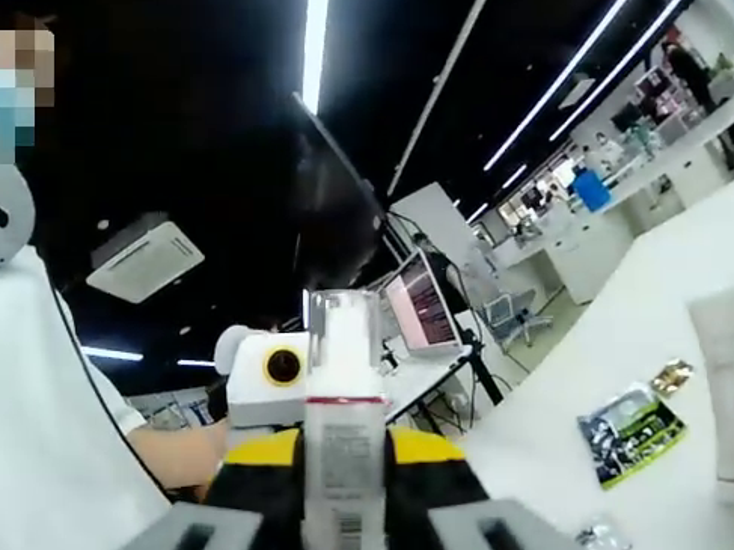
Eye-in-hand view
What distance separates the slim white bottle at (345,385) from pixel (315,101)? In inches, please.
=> 88.1 in
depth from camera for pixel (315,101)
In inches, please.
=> 76.3 in
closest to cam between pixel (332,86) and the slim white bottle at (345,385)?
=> the slim white bottle at (345,385)
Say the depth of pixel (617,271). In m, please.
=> 0.744 m
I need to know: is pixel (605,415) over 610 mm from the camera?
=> no
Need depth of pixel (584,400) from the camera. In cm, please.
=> 38.3 cm
